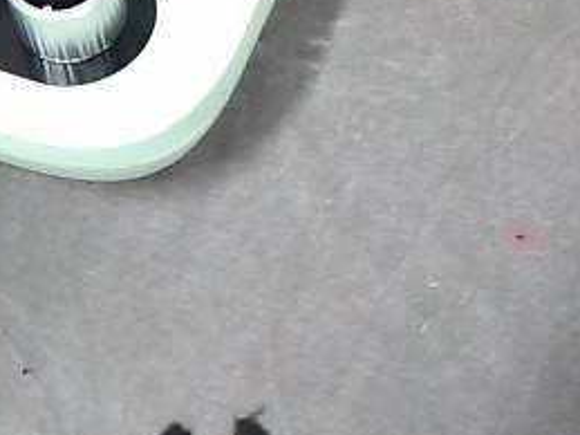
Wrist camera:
1. Tell me the distance between the camera and the spot at [375, 196]. In m, please. Number only.
0.340
2. Which would the camera see as farther away: the spot at [131, 19] or the spot at [388, 79]?
spot at [388, 79]
3. What is the true 3D distance from the spot at [375, 196] to the spot at [388, 79] (m)? Number only.
0.047
